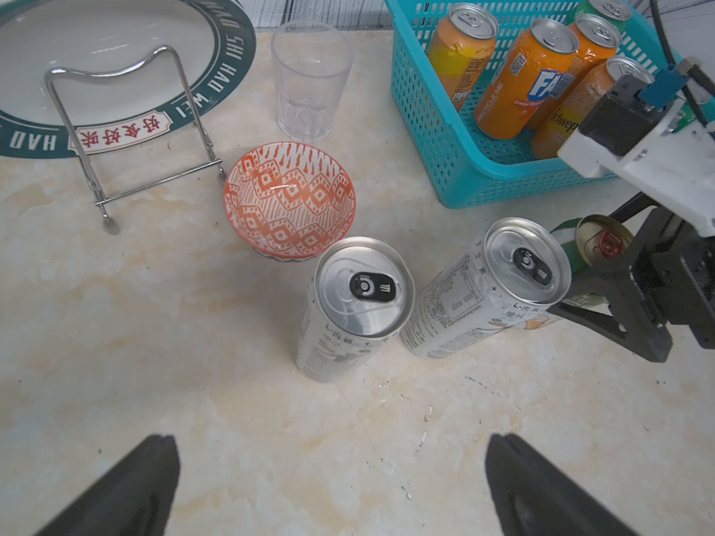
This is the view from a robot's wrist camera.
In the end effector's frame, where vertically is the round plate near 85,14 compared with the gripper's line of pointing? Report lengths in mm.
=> 114 millimetres up
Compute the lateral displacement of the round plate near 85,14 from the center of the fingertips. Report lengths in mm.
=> 131 millimetres left
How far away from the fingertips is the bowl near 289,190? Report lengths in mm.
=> approx. 269 millimetres
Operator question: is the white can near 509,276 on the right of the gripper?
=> yes
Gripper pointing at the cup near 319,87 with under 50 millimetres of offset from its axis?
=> no
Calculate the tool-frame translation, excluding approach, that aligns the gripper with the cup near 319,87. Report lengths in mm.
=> 3 millimetres left, 74 millimetres up
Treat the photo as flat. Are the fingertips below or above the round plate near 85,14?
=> below
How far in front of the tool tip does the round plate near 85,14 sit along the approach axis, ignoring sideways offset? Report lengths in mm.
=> approx. 158 millimetres
